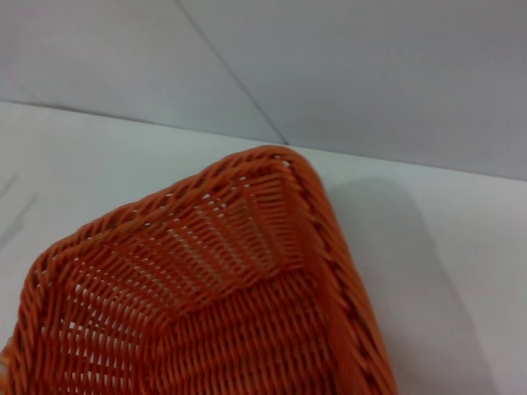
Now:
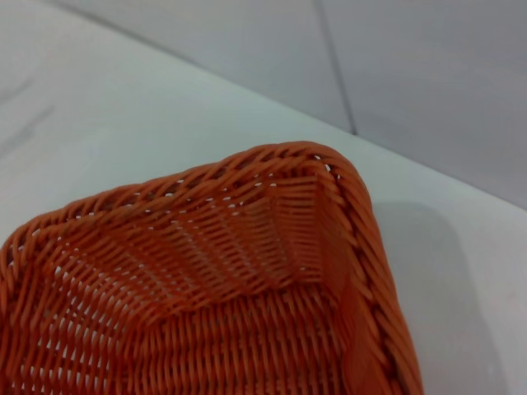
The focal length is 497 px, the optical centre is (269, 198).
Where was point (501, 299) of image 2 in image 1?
[454, 242]
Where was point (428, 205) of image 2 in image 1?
[382, 178]
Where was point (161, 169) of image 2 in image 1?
hidden
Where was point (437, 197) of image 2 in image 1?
[388, 170]
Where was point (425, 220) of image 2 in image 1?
[381, 192]
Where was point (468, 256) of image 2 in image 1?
[422, 213]
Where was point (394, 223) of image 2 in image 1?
[356, 200]
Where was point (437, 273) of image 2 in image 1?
[398, 233]
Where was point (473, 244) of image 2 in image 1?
[424, 202]
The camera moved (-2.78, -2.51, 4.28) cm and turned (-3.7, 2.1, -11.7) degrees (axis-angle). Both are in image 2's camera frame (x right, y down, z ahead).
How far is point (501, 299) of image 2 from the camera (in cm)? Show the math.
Match in image 1: (454, 242)
Lens distortion: small
With the camera's turn undone = (454, 242) rotated by (3.7, -2.1, 11.7) degrees = (423, 244)
Shift in x = 423 - 501 = -78 px
Pixels from centre = 423 - 269 = 154 px
Depth = (focal length × move right - pixels from centre × move ahead) / shift = (497 × (-2.78) - 154 × 4.28) / (-78) = (-1381.66 - 659.12) / (-78) = -2040.78 / (-78) = 26.2 cm
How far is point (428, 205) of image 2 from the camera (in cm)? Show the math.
Match in image 1: (382, 178)
Lens distortion: small
With the camera's turn undone = (382, 178) rotated by (3.7, -2.1, 11.7) degrees = (368, 168)
Shift in x = 368 - 428 = -60 px
Pixels from centre = 368 - 269 = 99 px
Depth = (focal length × move right - pixels from centre × move ahead) / shift = (497 × (-2.78) - 99 × 4.28) / (-60) = (-1381.66 - 423.72) / (-60) = -1805.38 / (-60) = 30.1 cm
